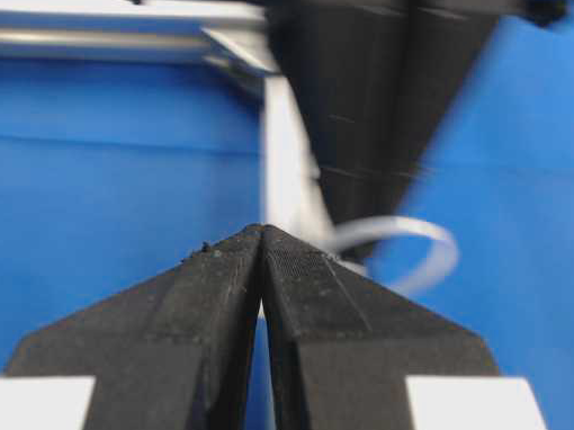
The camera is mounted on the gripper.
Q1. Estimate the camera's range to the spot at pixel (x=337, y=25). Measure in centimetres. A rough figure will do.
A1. 17 cm

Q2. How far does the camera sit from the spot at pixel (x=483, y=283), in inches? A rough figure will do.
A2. 11 in

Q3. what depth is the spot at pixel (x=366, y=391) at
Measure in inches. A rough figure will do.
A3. 3 in

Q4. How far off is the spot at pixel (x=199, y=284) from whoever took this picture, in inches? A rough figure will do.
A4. 4 in

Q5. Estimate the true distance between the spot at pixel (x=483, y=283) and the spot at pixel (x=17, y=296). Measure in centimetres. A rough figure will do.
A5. 18 cm

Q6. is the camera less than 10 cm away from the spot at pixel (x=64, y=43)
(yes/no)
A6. no

